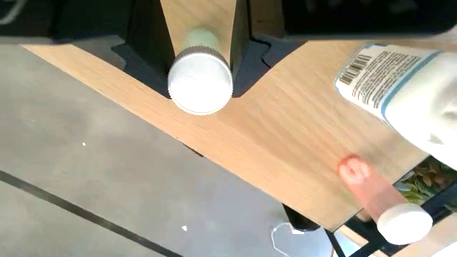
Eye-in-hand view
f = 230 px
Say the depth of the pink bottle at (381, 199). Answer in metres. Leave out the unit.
0.141

